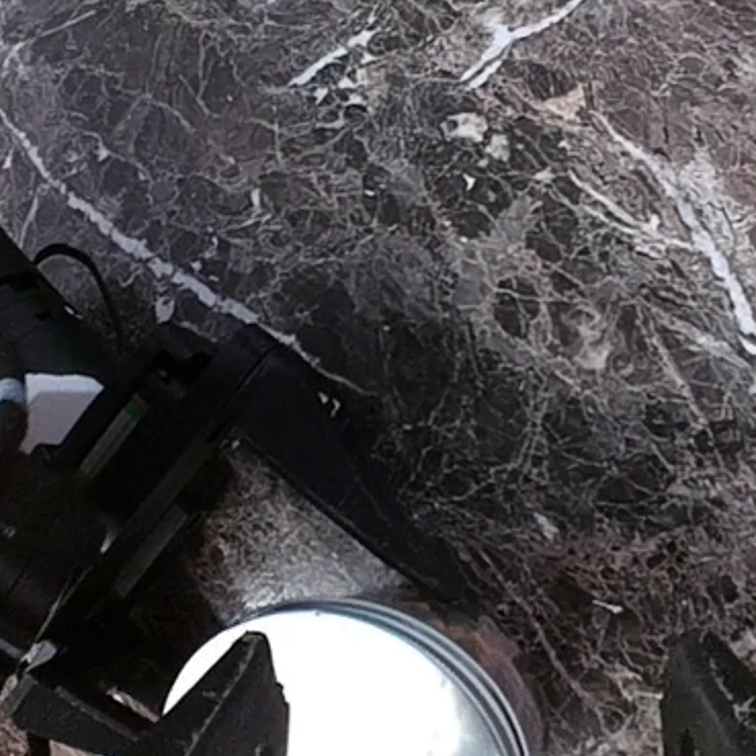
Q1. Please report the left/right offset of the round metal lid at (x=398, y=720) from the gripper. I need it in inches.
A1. 0.6 inches to the left

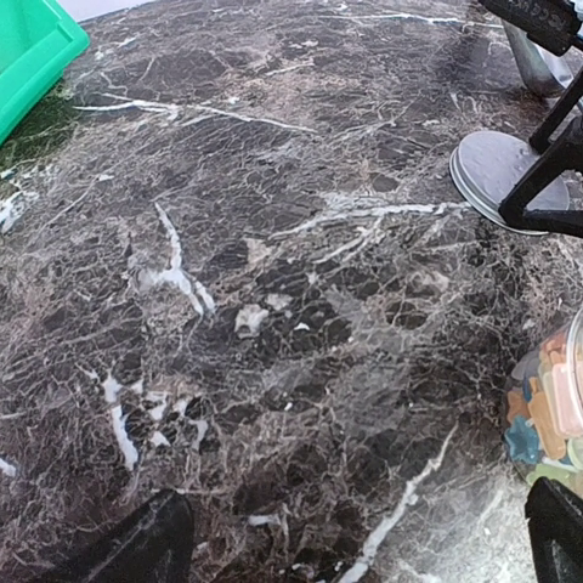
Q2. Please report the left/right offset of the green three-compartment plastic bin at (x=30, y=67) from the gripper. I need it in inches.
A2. 8.2 inches to the left

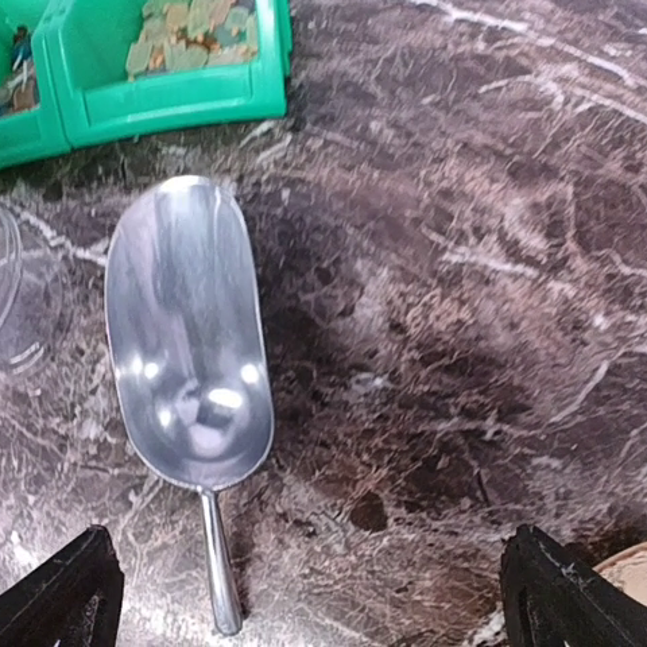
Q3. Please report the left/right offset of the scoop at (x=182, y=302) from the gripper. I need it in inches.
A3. 1.8 inches to the left

